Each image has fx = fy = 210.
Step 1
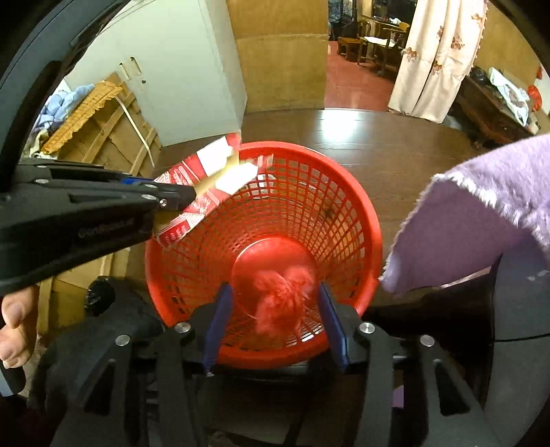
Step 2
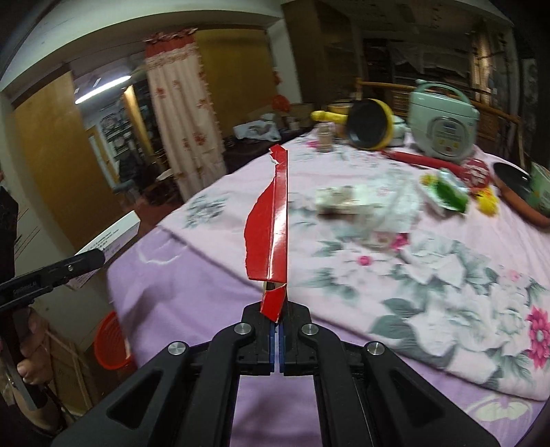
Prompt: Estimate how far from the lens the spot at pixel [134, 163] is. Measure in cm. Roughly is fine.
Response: 322 cm

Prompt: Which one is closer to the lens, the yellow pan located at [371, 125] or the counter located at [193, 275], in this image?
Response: the counter

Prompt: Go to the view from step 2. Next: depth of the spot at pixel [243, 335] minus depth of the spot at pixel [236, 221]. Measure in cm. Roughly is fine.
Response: -27 cm

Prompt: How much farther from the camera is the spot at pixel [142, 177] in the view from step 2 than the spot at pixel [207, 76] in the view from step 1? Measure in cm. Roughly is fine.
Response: 252 cm

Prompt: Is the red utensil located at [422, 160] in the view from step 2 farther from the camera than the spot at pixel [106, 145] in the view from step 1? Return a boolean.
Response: false

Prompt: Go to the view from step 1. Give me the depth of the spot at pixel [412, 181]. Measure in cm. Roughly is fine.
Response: 86 cm

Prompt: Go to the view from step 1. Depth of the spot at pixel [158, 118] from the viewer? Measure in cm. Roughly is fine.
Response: 82 cm

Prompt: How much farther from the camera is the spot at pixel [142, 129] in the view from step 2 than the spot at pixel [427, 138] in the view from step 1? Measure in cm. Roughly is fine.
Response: 177 cm

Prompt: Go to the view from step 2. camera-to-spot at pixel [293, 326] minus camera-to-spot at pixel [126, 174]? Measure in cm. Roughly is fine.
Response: -312 cm

